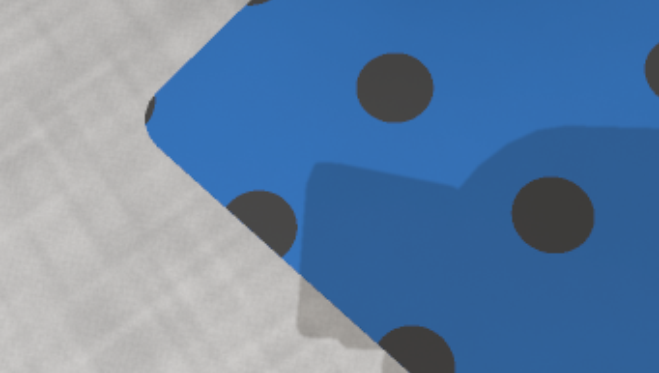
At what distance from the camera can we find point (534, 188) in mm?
214

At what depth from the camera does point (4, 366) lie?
0.650 feet

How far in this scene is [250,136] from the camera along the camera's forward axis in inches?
8.59

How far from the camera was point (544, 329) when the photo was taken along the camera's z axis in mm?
202

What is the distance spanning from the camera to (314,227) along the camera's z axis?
0.690ft

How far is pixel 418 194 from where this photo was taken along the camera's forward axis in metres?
0.213
